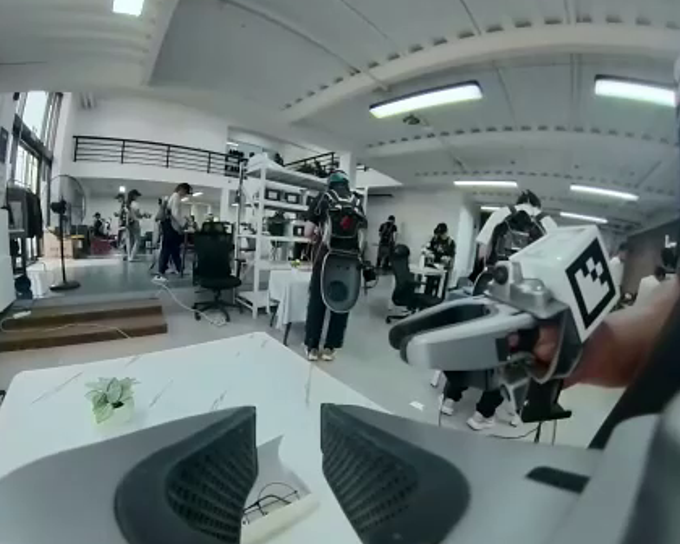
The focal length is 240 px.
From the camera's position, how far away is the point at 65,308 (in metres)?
1.479

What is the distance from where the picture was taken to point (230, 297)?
323.1 centimetres

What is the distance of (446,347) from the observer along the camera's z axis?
0.174 metres

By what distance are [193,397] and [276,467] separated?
8.99 inches

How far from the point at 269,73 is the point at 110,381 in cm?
323.8

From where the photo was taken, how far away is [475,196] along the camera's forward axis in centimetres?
555.7

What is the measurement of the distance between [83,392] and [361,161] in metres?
5.285

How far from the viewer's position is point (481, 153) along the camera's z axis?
4055 mm

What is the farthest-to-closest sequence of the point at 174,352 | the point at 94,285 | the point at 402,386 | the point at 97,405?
the point at 94,285 > the point at 402,386 > the point at 174,352 > the point at 97,405

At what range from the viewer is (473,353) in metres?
0.170

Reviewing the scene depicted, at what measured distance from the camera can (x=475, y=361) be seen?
17.1 centimetres

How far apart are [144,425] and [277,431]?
0.231 metres

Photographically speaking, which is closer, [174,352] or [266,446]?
[266,446]

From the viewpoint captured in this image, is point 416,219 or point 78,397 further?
point 416,219

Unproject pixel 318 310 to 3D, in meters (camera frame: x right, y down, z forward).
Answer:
(-0.178, 0.319, 2.022)

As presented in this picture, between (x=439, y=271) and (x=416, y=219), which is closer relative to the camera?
(x=439, y=271)

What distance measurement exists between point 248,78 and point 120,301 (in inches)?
118.47

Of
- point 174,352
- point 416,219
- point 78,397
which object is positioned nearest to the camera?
point 78,397

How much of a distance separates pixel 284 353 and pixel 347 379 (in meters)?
1.420

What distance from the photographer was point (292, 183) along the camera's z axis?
3398 mm

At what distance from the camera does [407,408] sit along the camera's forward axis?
1606 millimetres

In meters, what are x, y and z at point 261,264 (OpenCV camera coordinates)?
(-0.931, -0.096, 2.803)

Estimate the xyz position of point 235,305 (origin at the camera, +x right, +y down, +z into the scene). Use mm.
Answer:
(-1435, 455, 3130)
